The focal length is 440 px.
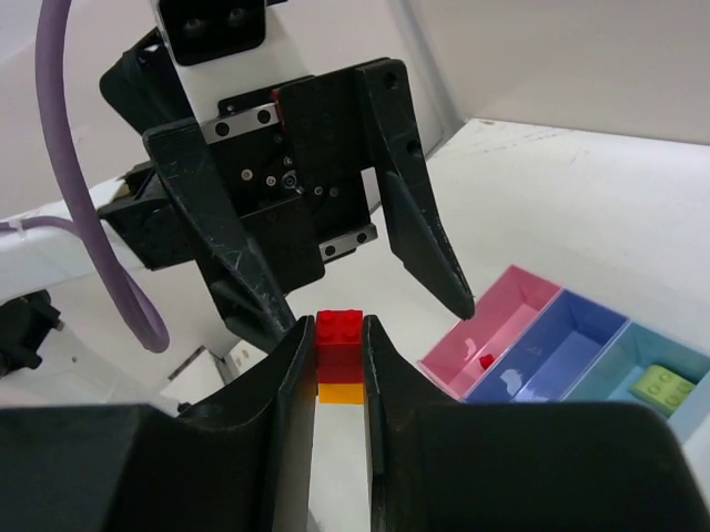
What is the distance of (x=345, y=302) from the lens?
752mm

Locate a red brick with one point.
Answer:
(486, 361)

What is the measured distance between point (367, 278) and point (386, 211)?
21.15 inches

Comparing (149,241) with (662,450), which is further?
(149,241)

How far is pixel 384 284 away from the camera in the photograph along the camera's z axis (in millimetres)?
730

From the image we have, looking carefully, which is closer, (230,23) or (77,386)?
(230,23)

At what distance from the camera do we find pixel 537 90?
0.732 meters

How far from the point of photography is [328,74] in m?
0.200

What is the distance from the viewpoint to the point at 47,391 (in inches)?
17.11

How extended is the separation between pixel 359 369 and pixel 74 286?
764 millimetres

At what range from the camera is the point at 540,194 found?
0.676 m

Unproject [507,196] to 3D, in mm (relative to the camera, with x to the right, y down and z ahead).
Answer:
(245, -118, 712)

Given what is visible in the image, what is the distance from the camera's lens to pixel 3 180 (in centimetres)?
63.5

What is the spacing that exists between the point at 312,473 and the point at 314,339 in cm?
50.5

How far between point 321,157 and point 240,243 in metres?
0.063

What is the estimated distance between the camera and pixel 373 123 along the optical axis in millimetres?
205

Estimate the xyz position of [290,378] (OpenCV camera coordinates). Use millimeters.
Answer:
(-14, 23, 91)

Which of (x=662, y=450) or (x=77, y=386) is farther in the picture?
(x=77, y=386)
